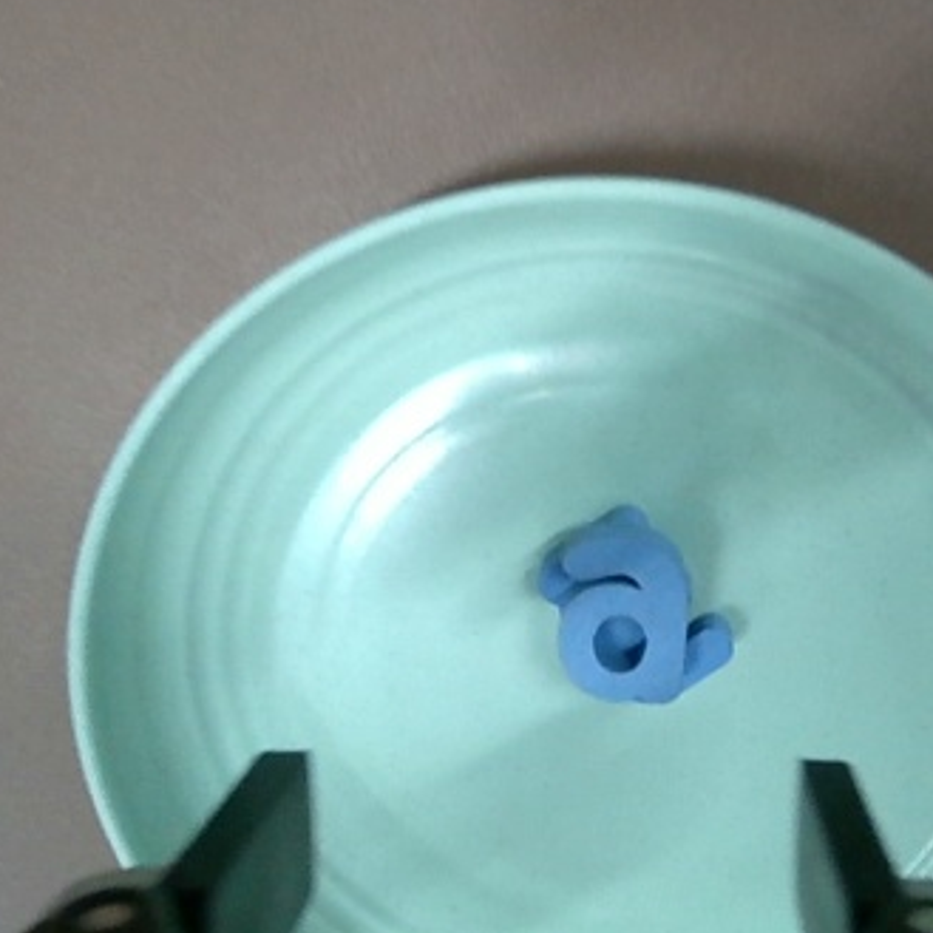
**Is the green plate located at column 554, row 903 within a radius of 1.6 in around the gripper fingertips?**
no

